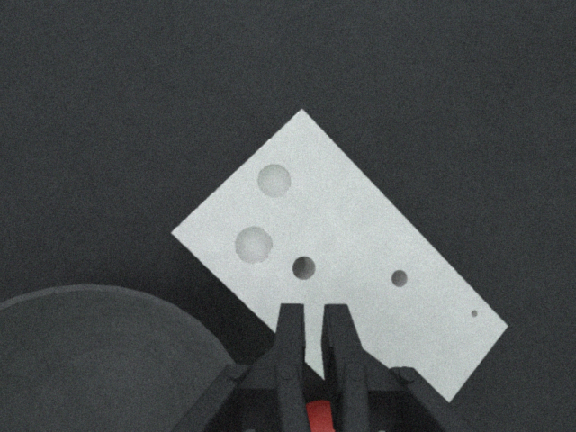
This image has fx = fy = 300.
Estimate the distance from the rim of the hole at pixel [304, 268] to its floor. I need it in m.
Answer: 0.026
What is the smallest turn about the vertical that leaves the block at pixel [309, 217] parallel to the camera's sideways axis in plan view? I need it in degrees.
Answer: 45
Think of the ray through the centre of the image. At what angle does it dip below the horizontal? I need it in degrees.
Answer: 80
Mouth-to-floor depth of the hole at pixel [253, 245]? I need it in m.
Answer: 0.005
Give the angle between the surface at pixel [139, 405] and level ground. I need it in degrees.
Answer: 0
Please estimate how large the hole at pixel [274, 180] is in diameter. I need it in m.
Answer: 0.019
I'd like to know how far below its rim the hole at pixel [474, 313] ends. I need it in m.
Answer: 0.004
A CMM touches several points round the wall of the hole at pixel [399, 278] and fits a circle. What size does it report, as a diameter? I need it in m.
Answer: 0.010
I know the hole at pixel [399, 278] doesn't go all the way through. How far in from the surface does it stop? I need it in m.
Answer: 0.015
